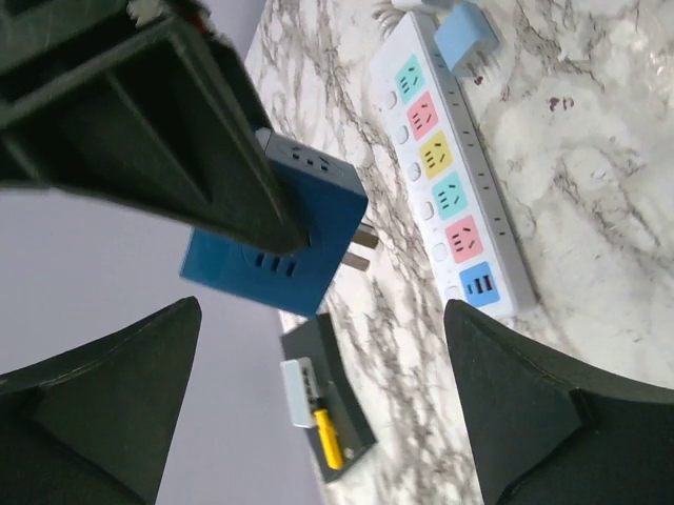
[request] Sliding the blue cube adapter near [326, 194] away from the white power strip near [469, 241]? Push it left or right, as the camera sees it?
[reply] left
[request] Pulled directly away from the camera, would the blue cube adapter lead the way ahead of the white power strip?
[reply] no
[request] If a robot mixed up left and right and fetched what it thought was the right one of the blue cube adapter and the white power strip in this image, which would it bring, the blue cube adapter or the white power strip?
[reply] the blue cube adapter
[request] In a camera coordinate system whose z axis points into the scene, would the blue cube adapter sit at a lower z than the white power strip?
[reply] yes
